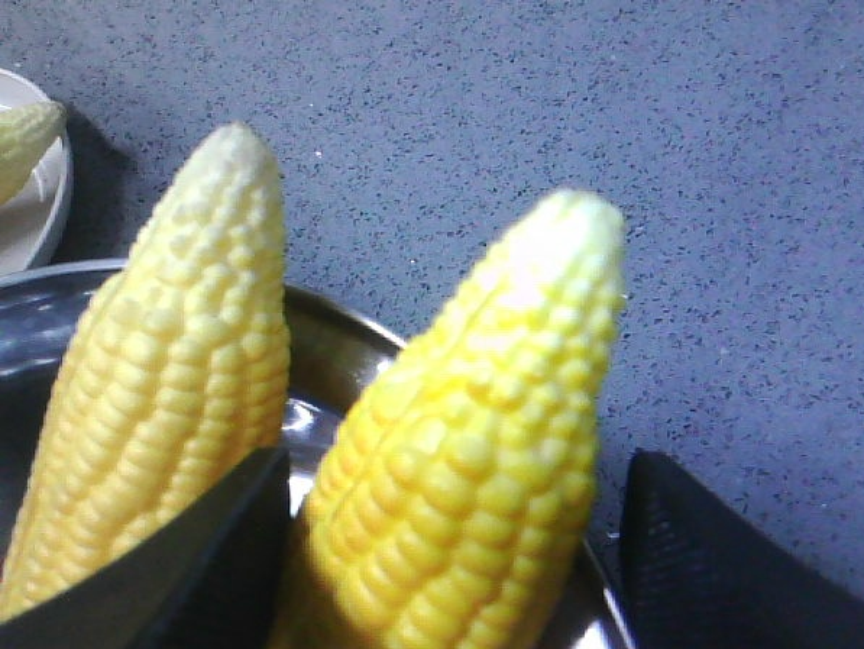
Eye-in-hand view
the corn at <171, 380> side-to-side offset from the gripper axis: Left: 5.2 cm.
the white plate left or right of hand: Left.
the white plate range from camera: 34.4 cm.
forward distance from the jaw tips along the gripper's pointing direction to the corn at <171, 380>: 1.5 cm.
